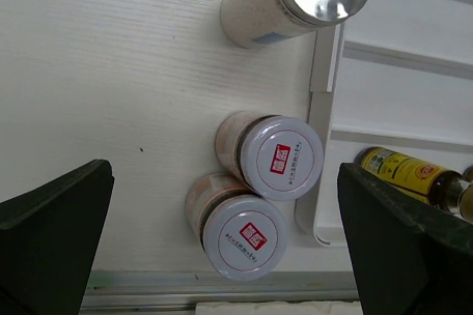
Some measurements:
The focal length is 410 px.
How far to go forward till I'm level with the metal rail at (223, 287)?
around 4.5 centimetres
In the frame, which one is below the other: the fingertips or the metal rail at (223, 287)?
the metal rail at (223, 287)
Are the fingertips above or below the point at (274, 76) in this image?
below
